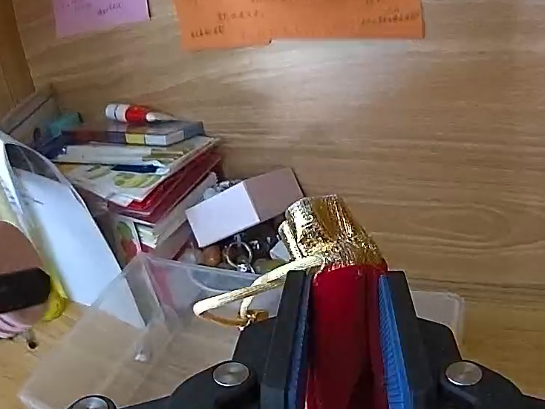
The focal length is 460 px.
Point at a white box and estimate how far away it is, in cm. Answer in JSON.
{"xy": [263, 197], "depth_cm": 35.0}
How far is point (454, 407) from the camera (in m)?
0.071
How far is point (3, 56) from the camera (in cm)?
42.3
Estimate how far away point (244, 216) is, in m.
0.340
